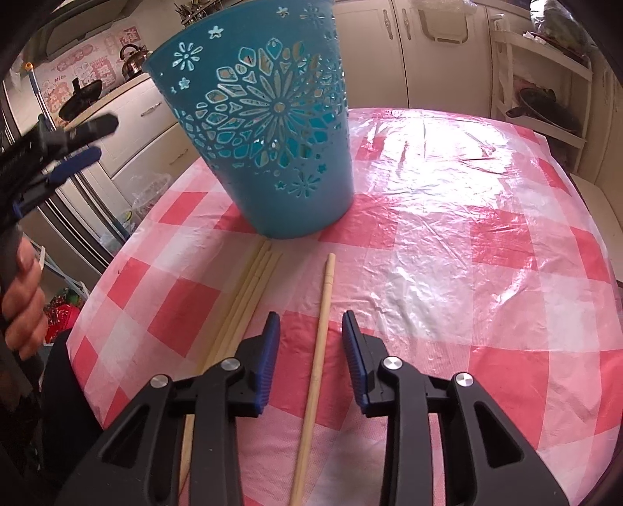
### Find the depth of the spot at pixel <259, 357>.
I'd estimate 3.3 in.

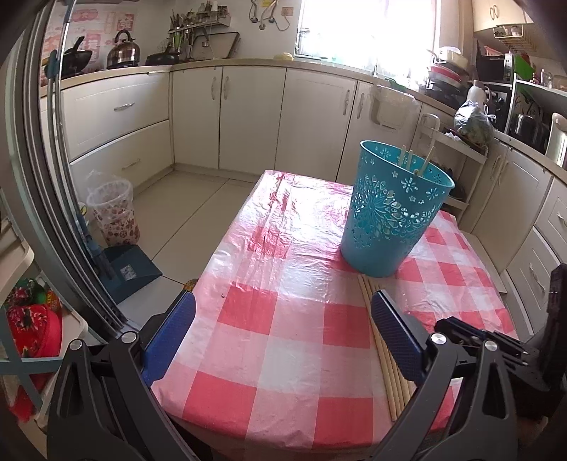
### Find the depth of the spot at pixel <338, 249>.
I'd estimate 13.2 in.

